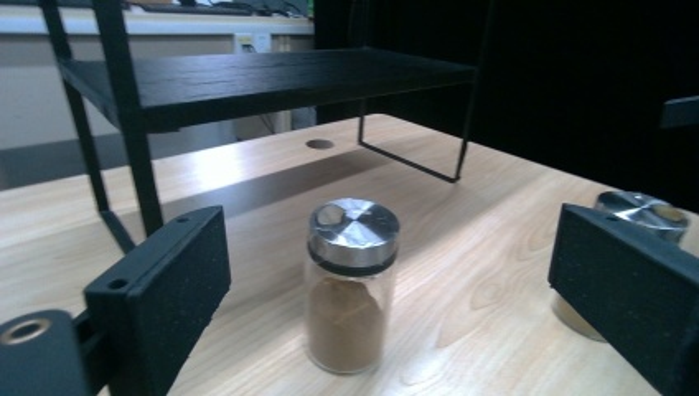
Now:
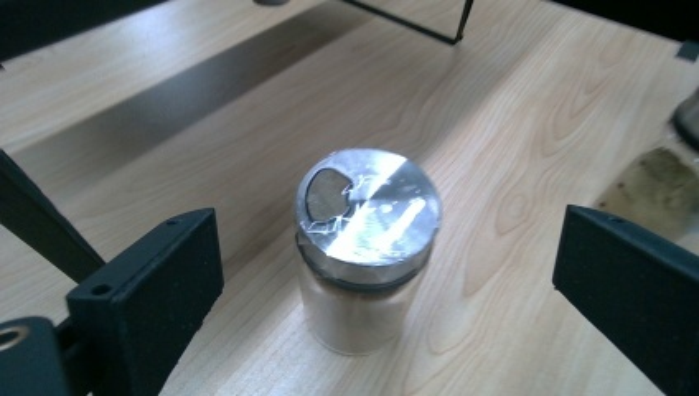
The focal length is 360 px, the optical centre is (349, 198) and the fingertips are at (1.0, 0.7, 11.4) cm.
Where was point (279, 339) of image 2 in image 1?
[282, 353]
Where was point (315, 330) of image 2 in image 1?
[310, 348]
